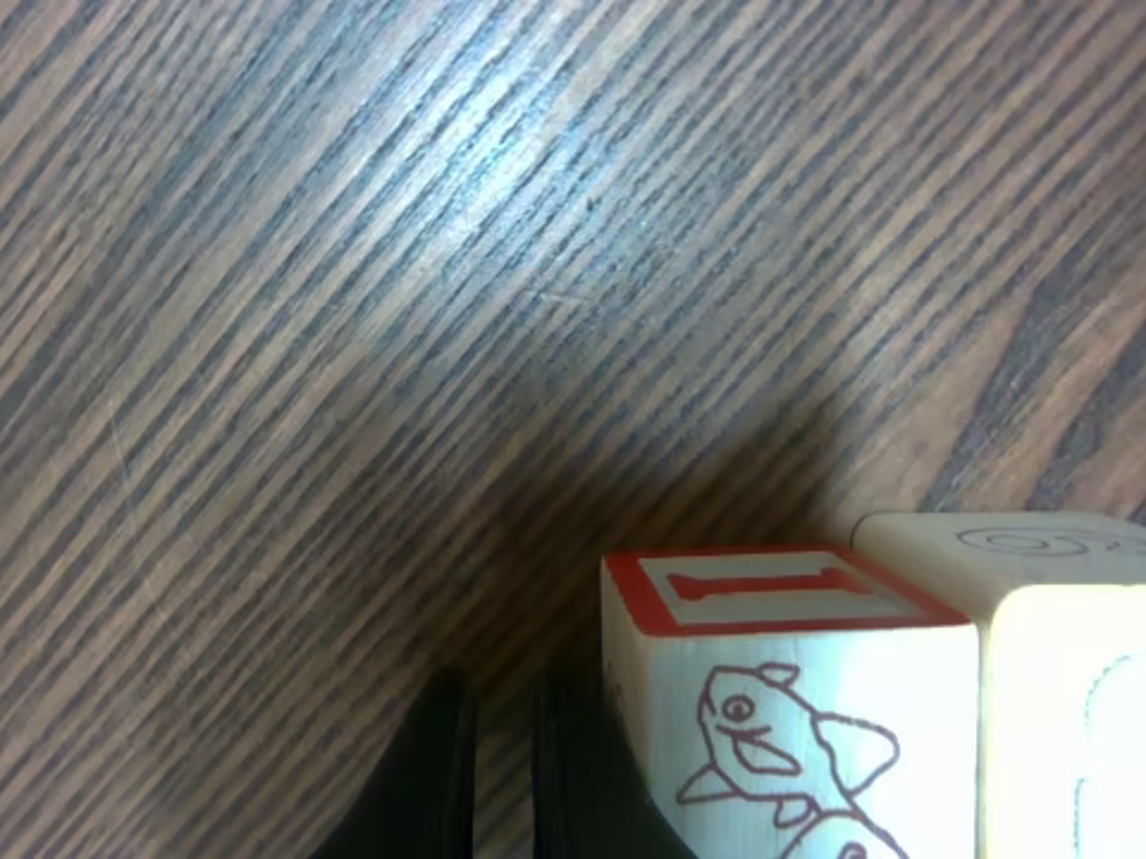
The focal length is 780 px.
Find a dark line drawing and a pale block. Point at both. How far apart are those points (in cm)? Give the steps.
Dark line drawing: pixel (755, 771), depth ≈ 6.7 cm
Pale block: pixel (791, 669), depth ≈ 6.6 cm
Gap across the image ≈ 1.0 cm
Depth gap = 6.7 − 6.6 = 0.1 cm
Total distance = √(gap across the image² + depth gap²) = √(1.0² + 0.1²) = 1.0 cm
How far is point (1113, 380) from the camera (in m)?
0.09
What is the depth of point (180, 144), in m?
0.10
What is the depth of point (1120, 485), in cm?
9.2
